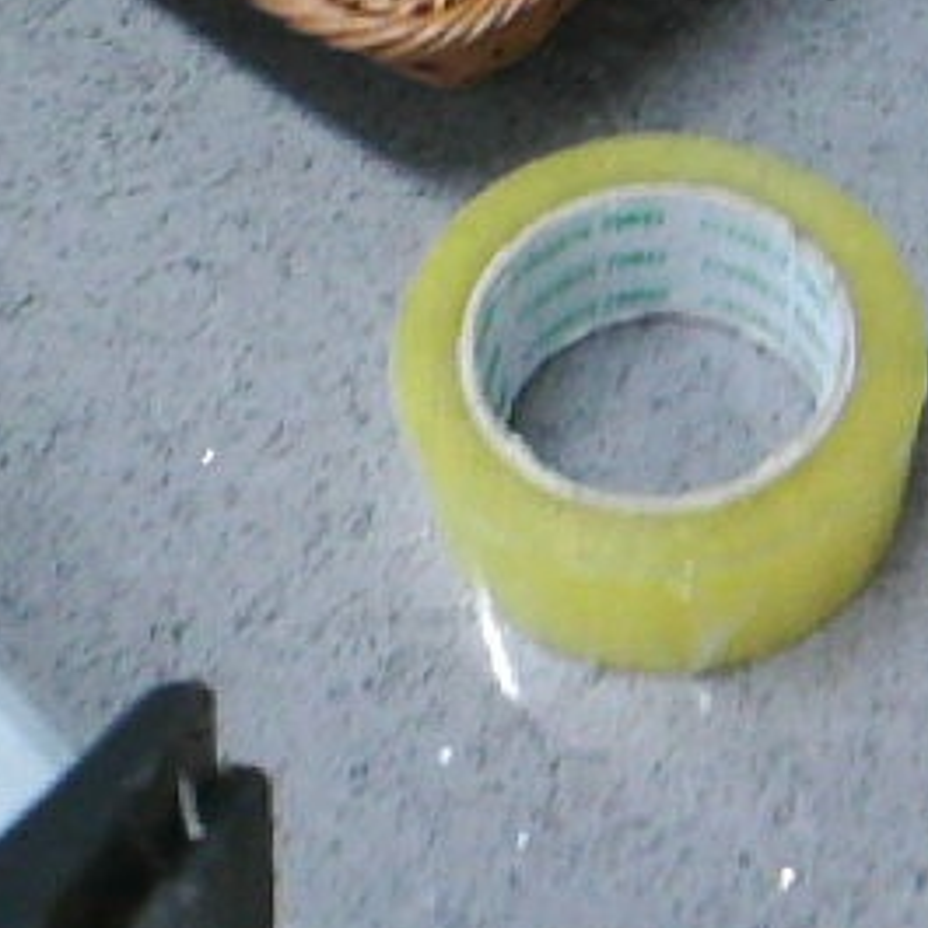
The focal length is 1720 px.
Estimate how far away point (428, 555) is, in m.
0.383
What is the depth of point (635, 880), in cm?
33.9
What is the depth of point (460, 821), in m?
0.347
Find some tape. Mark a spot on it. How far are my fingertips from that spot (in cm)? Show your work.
Where the fingertips would meet: pixel (621, 796), depth ≈ 11.7 cm
Tape: pixel (632, 225), depth ≈ 38.3 cm
Forward = object depth − fingertip depth = 38.3 − 11.7 = 26.6 cm
Right of the fingertips ≈ 0.9 cm
Down from the fingertips ≈ -5.4 cm
Distance = √(forward² + right² + down²) = √(26.6² + 0.9² + (-5.4)²) = 27.2 cm
